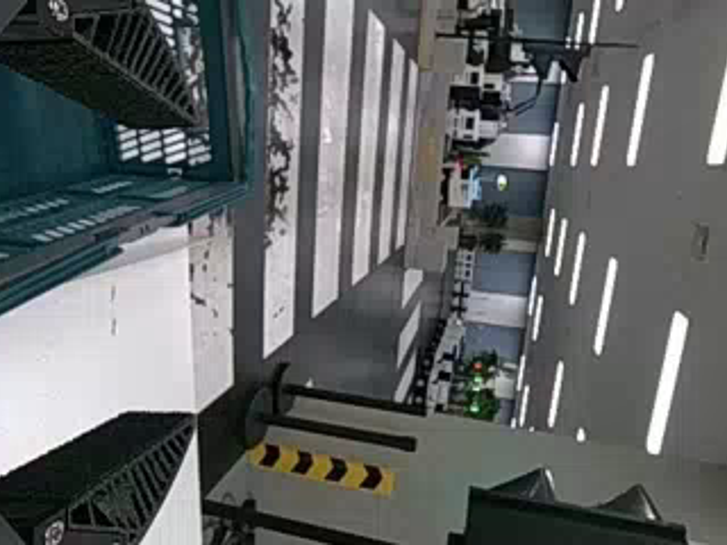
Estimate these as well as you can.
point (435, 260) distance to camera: 6.8 m.
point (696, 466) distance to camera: 2.7 m.
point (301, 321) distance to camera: 3.2 m.
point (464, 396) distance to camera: 10.6 m.
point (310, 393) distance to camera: 3.0 m.
